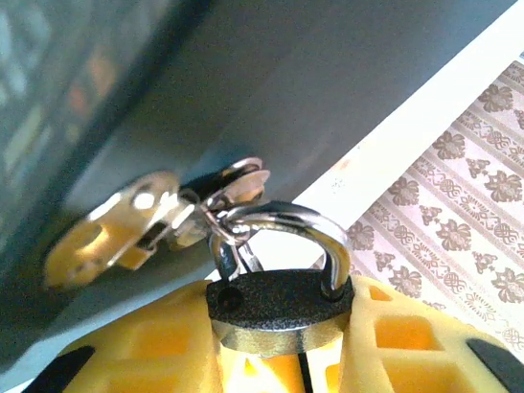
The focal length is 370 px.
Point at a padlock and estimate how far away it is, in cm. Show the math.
Pixel: (276, 312)
Edge pixels: (268, 202), (287, 354)
Span in pixels = sqrt((287 - 268)**2 + (354 - 202)**2) = 153 px
Real span ~ 2.9 cm
Depth = focal length * real span / span in pixels = 370 * 2.9 / 153 = 7.0 cm
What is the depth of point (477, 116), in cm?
81.4
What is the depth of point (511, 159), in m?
0.768
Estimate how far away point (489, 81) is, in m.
0.744
